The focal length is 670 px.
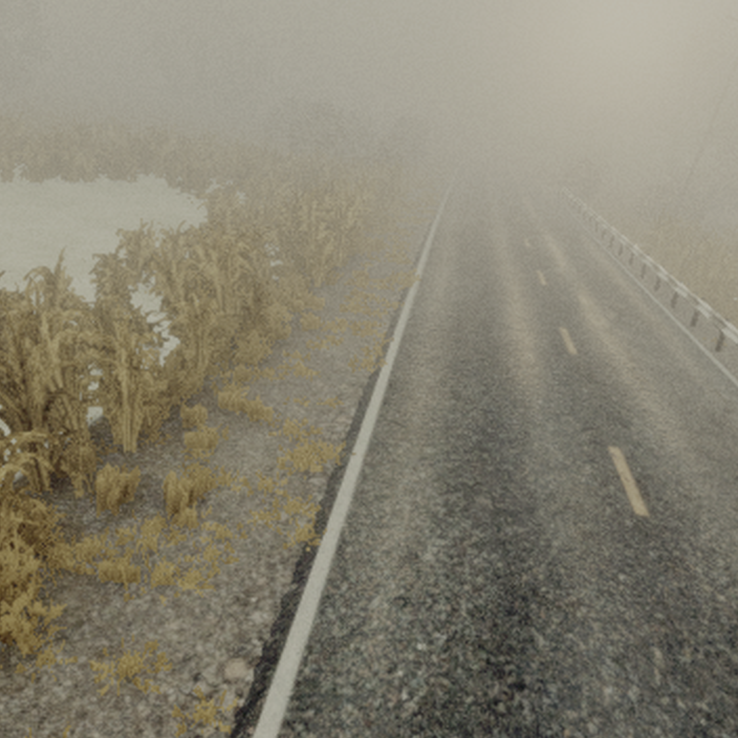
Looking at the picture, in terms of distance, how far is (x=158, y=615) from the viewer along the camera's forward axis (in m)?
6.26

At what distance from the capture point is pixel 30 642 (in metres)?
5.72

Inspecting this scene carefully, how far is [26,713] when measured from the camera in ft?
17.3

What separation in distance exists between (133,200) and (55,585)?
72.4 ft

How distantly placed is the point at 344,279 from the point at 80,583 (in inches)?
467

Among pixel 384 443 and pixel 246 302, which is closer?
pixel 384 443

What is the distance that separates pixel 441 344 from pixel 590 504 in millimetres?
5486

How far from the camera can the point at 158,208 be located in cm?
2556

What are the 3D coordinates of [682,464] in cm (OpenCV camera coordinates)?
(464, 138, 965)

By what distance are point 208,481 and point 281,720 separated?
3185 mm

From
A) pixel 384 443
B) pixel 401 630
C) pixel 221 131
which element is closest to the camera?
pixel 401 630

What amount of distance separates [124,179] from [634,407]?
22856mm

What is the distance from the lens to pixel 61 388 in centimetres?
755

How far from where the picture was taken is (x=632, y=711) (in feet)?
18.0

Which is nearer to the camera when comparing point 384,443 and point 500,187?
point 384,443

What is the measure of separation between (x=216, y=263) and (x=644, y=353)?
924 cm

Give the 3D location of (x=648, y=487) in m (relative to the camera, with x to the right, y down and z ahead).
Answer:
(3.79, 1.57, 8.87)

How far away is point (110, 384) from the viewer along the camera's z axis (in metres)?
8.43

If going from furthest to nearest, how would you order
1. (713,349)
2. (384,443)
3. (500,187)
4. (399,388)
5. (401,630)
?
(500,187), (713,349), (399,388), (384,443), (401,630)

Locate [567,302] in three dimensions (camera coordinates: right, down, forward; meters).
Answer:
(5.33, -1.80, 17.42)

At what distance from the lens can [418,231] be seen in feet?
82.8

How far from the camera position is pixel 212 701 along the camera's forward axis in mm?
5309
